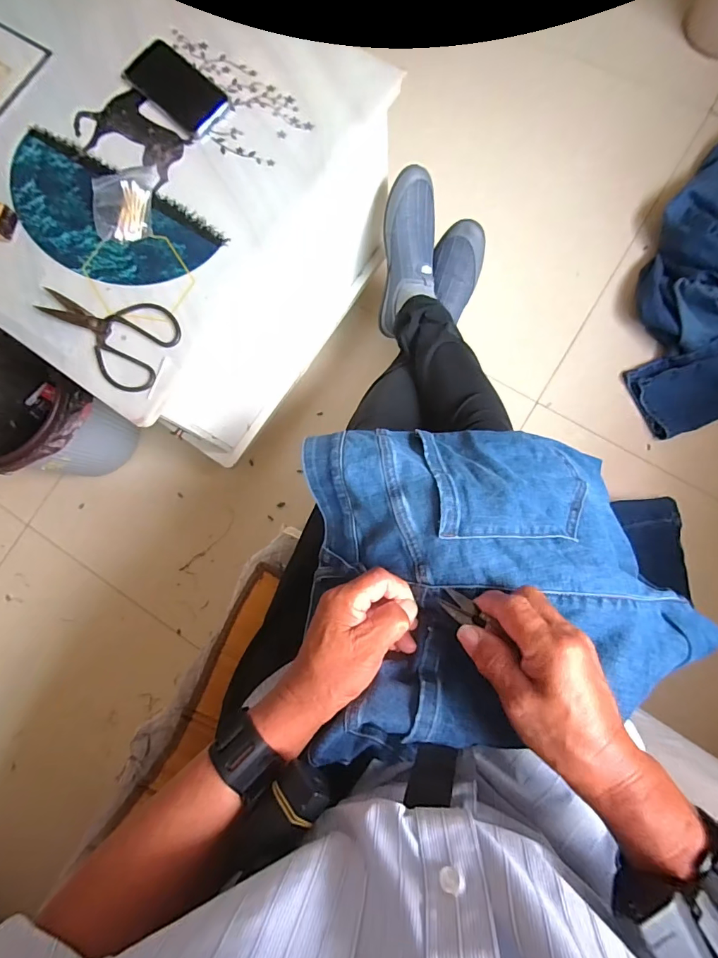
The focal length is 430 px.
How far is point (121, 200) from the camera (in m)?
0.574
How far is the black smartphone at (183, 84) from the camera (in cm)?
61.1
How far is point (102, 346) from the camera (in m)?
0.548
